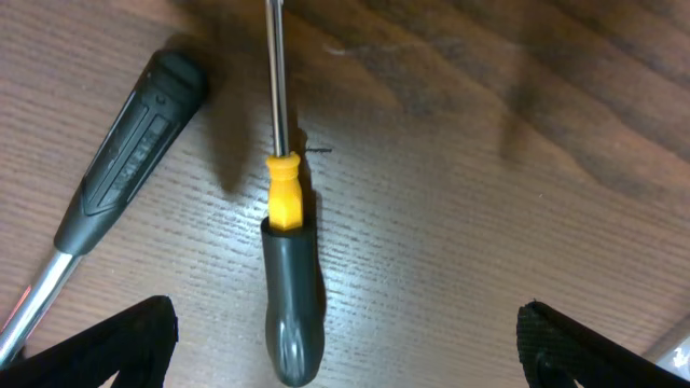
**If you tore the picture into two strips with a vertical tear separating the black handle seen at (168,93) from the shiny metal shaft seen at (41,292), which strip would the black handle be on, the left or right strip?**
right

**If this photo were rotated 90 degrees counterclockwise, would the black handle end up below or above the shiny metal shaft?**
above

